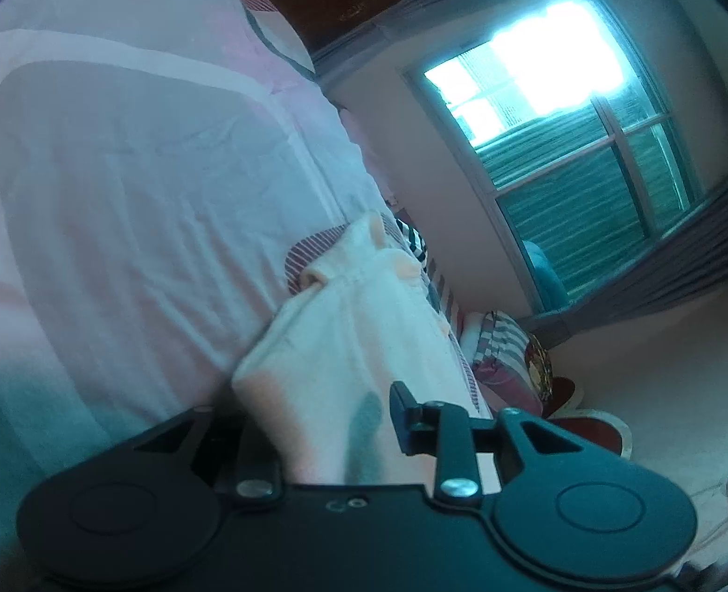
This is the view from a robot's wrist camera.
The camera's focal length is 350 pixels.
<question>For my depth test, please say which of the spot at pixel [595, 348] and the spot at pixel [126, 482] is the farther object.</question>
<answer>the spot at pixel [595, 348]</answer>
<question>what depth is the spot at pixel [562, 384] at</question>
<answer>1.69 m</answer>
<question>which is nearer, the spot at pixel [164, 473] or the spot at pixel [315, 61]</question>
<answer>the spot at pixel [164, 473]</answer>
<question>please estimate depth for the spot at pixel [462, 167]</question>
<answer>1.67 m</answer>
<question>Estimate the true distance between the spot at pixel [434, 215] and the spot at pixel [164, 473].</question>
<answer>1.81 m</answer>
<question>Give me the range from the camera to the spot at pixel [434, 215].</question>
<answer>1.76 m</answer>
